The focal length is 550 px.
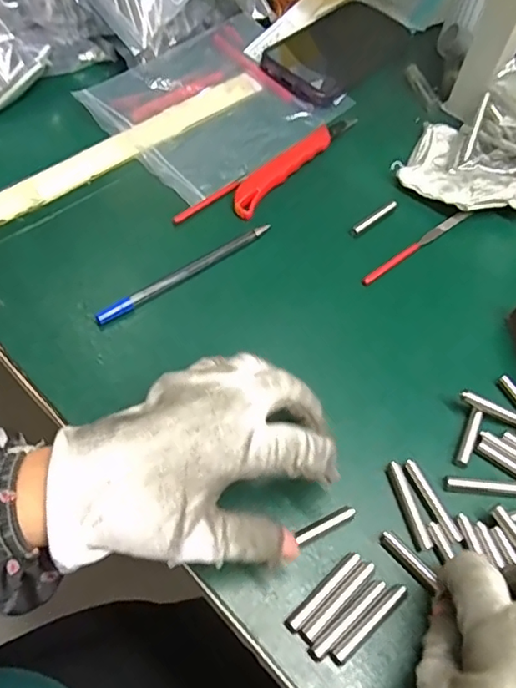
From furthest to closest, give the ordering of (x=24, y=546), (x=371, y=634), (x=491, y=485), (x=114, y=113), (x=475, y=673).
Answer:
1. (x=114, y=113)
2. (x=491, y=485)
3. (x=371, y=634)
4. (x=24, y=546)
5. (x=475, y=673)

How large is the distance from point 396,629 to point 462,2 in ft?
1.800

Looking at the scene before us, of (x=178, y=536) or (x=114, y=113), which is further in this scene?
(x=114, y=113)

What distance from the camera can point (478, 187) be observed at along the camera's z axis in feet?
1.426

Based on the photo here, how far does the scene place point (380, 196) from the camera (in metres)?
0.440

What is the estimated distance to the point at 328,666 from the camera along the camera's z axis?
10.06 inches

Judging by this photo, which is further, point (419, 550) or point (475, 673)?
point (419, 550)

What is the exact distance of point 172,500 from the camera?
0.231 metres

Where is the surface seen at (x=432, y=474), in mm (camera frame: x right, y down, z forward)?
(99, 74, 312)

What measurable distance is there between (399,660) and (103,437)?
175mm

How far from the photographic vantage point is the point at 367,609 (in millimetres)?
267

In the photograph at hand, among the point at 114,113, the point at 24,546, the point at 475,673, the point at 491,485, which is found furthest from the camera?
the point at 114,113

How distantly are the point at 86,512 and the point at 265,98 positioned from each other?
0.419 meters

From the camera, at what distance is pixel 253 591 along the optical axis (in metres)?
0.270

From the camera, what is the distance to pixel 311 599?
0.266 m

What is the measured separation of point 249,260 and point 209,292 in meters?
0.040

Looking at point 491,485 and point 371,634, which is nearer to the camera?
point 371,634

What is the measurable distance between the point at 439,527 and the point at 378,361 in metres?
0.109

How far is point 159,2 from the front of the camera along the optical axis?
0.468 metres

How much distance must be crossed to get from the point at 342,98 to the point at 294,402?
0.361m

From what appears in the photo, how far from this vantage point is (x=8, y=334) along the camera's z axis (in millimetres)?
342

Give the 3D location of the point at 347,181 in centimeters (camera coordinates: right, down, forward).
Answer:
(7.3, -13.2, 44.5)

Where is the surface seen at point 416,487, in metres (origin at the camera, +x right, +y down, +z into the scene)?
(0.087, 0.079, 0.304)
